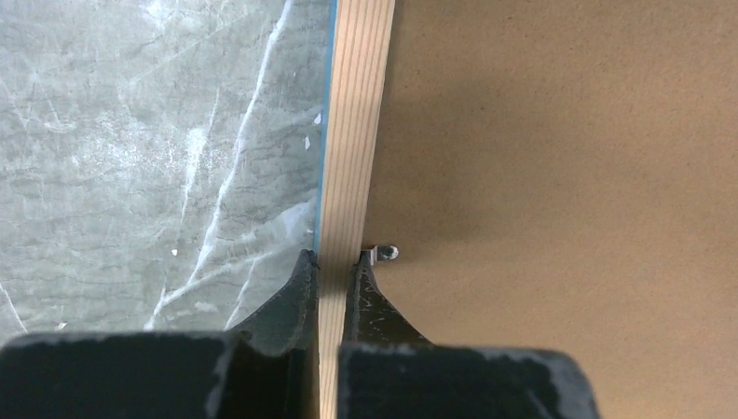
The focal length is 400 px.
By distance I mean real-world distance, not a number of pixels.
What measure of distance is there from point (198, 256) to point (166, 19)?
83 mm

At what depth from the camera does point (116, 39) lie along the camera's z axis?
0.114m

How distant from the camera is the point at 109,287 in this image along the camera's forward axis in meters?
0.156

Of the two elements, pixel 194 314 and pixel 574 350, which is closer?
pixel 194 314

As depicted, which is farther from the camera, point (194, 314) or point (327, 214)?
point (194, 314)

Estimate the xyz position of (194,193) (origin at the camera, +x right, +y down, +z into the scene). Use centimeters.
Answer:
(-6.2, -0.6, 14.1)

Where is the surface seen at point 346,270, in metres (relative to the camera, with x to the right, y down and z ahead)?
(-0.007, 0.019, 0.124)

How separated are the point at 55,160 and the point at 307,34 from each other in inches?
3.63

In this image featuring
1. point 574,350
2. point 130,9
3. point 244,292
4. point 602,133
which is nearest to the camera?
point 130,9

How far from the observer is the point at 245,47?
0.120 meters

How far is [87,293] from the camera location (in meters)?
0.155

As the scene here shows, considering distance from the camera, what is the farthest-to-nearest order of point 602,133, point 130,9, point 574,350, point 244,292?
point 574,350 > point 244,292 > point 602,133 > point 130,9

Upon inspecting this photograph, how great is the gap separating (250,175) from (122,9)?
0.197 ft

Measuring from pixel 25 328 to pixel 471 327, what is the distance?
19.0 centimetres

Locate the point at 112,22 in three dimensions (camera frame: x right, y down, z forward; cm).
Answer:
(-7.3, -5.3, 11.2)

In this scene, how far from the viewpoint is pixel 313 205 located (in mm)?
150

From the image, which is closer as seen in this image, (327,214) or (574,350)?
(327,214)

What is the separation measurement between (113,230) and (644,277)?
0.218 m

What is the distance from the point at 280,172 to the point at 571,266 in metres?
0.125

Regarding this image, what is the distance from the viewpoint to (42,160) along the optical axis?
12.8cm

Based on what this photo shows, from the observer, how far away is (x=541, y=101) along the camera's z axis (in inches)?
5.29

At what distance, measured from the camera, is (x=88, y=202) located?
0.449 feet

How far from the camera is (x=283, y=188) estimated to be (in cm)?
14.5
